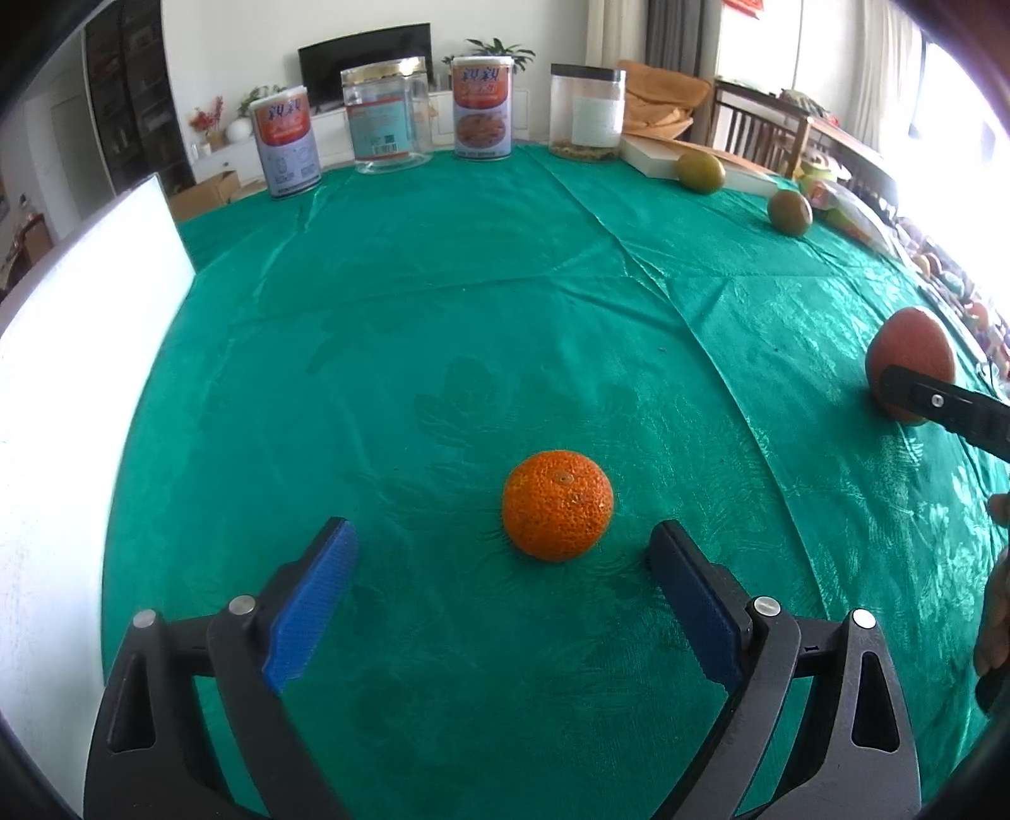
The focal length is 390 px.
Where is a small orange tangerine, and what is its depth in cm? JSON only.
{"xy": [557, 504], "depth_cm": 9.9}
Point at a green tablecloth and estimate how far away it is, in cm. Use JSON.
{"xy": [441, 315], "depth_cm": 18.1}
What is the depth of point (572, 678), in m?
0.090
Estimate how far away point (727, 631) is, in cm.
6.2
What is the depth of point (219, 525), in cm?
11.5
